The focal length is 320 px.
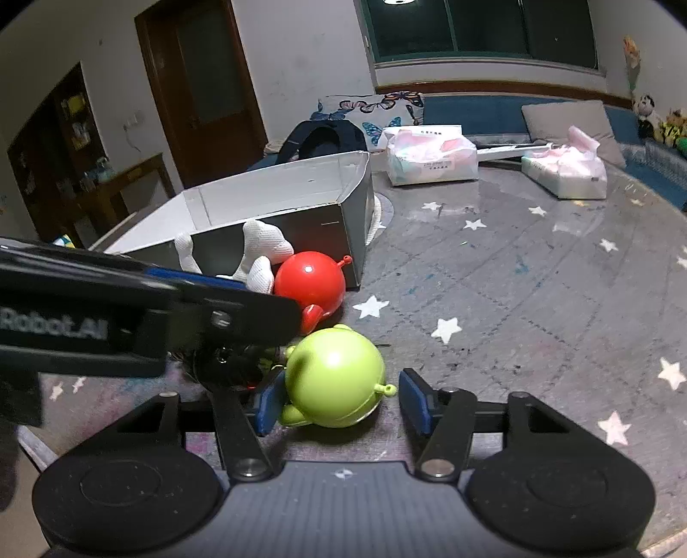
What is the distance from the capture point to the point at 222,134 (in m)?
2.219

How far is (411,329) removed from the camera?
0.209 m

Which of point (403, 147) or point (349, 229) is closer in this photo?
point (349, 229)

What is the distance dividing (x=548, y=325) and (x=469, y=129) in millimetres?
1885

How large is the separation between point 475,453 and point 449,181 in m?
0.386

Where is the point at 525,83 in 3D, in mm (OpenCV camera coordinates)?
(1308, -1552, 1634)

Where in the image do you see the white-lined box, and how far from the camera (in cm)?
[300,193], 40.4 cm

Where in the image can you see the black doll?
(227, 365)

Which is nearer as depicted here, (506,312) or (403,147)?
(506,312)

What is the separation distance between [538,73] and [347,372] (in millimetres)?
2855

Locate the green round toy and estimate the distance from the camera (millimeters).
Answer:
(335, 376), 123 millimeters

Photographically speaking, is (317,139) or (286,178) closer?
(286,178)

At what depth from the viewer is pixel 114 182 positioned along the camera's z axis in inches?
68.37

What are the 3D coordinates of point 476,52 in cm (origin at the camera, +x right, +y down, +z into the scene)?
(108.5, -202.6, 187.8)

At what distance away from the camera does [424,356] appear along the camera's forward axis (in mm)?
188

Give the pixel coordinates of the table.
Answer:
[536,300]

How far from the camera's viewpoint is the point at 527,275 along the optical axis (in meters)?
0.226

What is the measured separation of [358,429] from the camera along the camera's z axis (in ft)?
0.523

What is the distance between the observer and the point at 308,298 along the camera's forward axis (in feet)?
0.673

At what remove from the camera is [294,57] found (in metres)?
1.647

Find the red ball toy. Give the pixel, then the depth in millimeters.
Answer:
(311, 281), 205 millimeters

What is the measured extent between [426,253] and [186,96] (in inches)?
109.40
